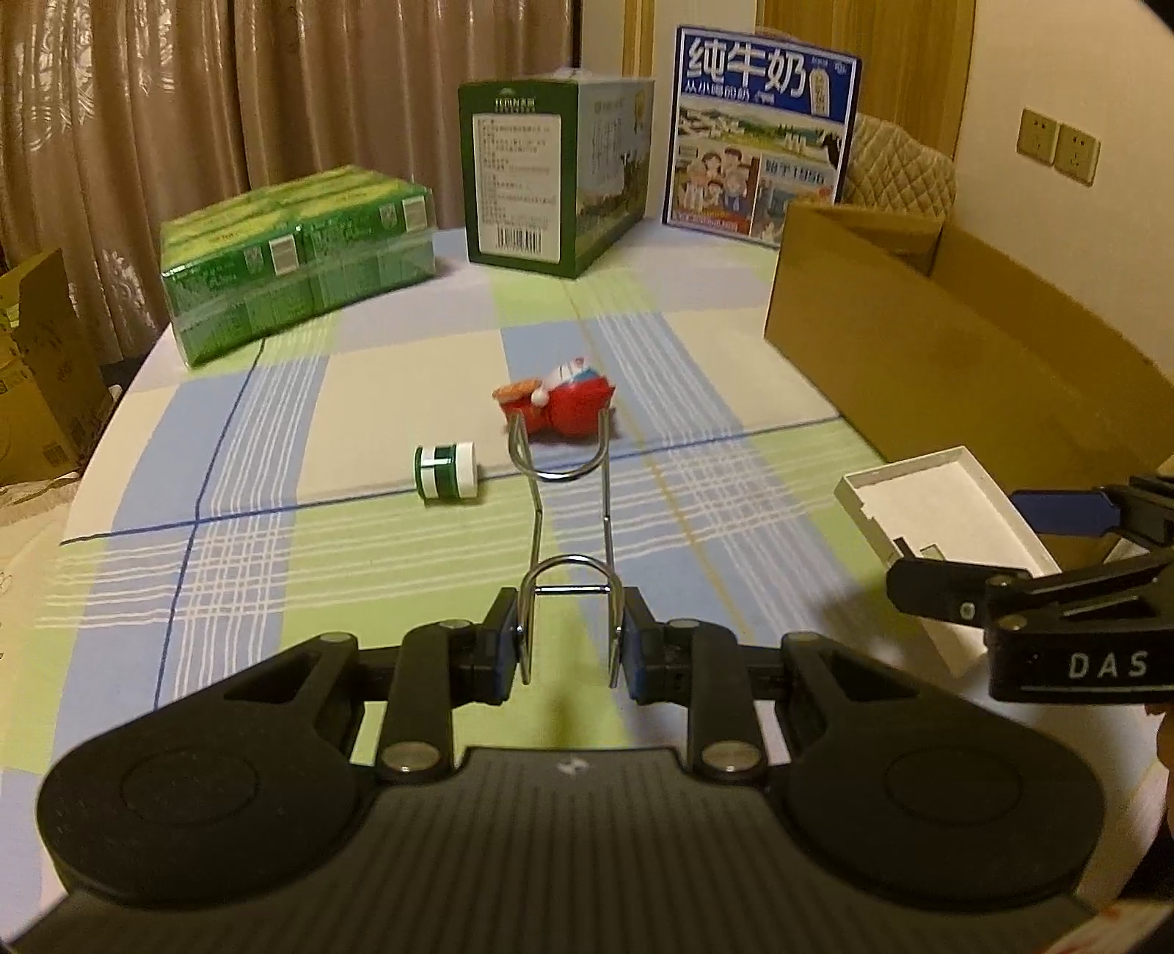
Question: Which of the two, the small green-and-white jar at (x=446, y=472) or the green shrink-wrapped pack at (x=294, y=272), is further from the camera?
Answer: The green shrink-wrapped pack.

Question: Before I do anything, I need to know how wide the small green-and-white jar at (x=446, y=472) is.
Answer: 3.6 cm.

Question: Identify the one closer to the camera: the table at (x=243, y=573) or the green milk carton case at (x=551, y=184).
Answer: The table.

